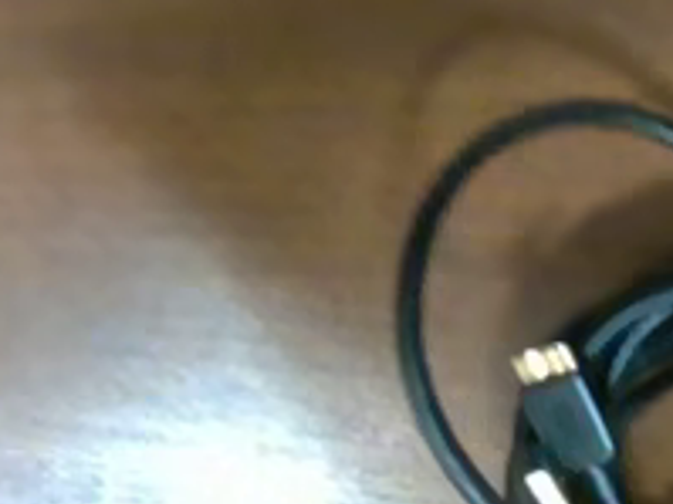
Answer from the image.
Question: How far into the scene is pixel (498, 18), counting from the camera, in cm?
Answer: About 25.8cm

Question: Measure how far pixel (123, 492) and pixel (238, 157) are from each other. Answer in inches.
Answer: About 4.5in

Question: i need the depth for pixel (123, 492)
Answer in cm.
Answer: About 35.8cm

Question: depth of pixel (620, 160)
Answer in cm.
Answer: About 24.2cm

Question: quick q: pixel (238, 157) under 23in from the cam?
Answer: Yep

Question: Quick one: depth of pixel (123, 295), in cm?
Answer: About 34.8cm

